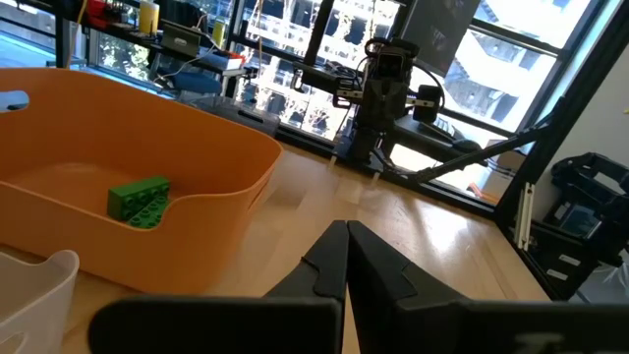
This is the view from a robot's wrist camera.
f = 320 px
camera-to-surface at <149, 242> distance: 24 cm
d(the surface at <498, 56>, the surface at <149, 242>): 388 cm
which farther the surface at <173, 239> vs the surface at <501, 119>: The surface at <501, 119>
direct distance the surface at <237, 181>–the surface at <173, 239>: 17 cm
